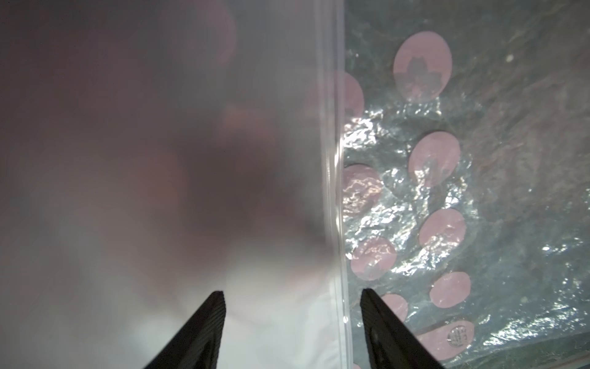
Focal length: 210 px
Tell me whether the zipper strip at (334, 191) is left or right of the end effector. Return JSON.
=> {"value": "right"}
Find the gripper-frame vertical offset from the pointing axis to the zipper strip at (334, 191). (in cm) Return JSON. Count up as positive.
=> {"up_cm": 3.9}
Teleop check — nudging the hand 5.9 cm forward, would it still be short of the zipper strip at (334, 191)? Return JSON.
=> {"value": false}
